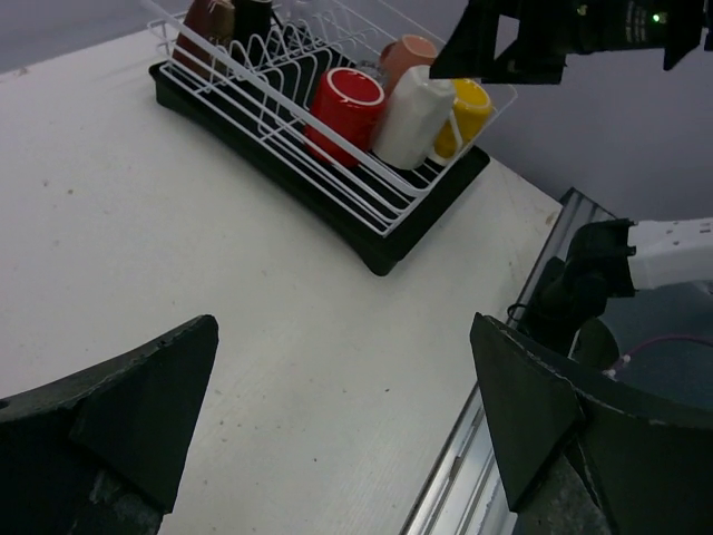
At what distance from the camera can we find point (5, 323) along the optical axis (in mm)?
390

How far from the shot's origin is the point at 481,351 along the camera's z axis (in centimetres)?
13.5

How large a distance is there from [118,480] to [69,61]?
697mm

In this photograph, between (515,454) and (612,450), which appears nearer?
(612,450)

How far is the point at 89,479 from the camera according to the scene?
78 millimetres

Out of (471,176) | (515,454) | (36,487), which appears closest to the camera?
(36,487)

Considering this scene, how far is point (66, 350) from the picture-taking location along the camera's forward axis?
39.3cm

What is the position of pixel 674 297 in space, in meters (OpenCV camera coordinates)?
(0.501, 0.042, 0.692)

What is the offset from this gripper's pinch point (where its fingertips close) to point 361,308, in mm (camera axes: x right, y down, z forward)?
(6, 19, 364)

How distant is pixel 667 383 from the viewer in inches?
23.01

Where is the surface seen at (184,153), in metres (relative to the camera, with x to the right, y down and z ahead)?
(-0.232, -0.153, 0.561)

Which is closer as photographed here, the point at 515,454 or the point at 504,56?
the point at 515,454

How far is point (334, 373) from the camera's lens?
0.46 meters

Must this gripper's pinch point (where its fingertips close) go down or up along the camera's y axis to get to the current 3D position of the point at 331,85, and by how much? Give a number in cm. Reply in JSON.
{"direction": "up", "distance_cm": 23.3}

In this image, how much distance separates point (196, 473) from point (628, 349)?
56.5cm

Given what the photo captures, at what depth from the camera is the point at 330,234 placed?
558 millimetres

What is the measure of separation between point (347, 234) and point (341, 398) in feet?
0.64

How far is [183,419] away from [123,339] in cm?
34.6

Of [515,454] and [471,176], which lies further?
[471,176]

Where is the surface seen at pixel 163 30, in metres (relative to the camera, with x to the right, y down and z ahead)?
(-0.308, -0.370, 0.662)

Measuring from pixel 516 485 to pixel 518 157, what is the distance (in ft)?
2.55

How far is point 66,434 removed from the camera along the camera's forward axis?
7.2 cm

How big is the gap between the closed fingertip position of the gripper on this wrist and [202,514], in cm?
30.1

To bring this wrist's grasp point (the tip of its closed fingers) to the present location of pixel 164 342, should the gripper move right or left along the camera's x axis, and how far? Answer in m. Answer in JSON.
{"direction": "left", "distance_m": 0.044}

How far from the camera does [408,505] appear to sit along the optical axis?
40.9 centimetres

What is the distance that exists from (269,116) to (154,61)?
0.752ft

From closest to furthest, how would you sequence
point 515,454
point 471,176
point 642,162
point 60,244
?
point 515,454, point 60,244, point 471,176, point 642,162
